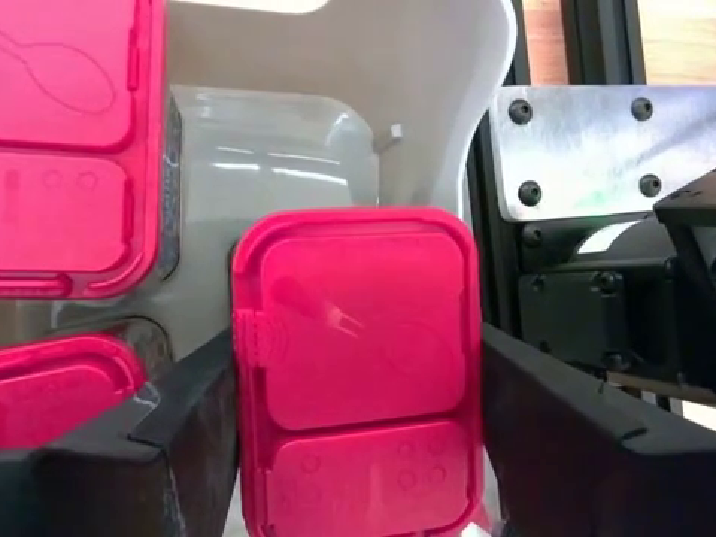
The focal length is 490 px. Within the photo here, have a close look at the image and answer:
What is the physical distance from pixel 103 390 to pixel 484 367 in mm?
71

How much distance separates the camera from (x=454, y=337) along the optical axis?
90 millimetres

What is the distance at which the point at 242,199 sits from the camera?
177 mm

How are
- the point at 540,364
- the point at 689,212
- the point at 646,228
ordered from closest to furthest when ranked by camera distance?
the point at 540,364, the point at 689,212, the point at 646,228

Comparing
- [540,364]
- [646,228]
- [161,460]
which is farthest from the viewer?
[646,228]

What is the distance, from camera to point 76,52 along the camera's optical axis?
8.8cm

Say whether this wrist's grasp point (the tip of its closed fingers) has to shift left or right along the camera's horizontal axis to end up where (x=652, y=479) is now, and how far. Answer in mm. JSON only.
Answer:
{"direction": "right", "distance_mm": 31}

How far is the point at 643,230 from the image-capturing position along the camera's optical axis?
0.143 metres

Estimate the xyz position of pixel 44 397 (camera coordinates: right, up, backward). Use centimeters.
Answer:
(-5.5, -2.3, -8.1)

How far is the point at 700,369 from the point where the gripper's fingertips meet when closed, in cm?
9.1

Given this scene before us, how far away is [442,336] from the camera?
9.0 cm

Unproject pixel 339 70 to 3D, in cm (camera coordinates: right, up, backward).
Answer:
(-0.7, 6.9, -17.0)

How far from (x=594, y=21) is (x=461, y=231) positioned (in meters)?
0.187

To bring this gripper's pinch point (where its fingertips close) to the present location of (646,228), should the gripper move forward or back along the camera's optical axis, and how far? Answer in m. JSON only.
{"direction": "forward", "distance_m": 0.033}

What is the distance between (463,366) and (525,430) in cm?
1.5

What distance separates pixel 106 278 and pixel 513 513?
8.8 cm

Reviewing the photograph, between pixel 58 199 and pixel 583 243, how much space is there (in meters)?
0.141

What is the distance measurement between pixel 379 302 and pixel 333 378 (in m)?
0.016

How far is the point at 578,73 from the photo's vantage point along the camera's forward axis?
22.5 centimetres

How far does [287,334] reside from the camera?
8.4 cm

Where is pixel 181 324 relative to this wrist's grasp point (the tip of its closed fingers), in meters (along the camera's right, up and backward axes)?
(-0.066, -0.002, -0.060)

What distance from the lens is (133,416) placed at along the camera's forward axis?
63 millimetres

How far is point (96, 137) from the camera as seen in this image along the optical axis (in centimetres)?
8.9

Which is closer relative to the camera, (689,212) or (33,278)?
(33,278)

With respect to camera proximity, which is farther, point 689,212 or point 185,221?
point 185,221

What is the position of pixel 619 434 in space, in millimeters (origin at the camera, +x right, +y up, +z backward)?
(33, -21, -63)

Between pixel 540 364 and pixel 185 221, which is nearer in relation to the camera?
pixel 540 364
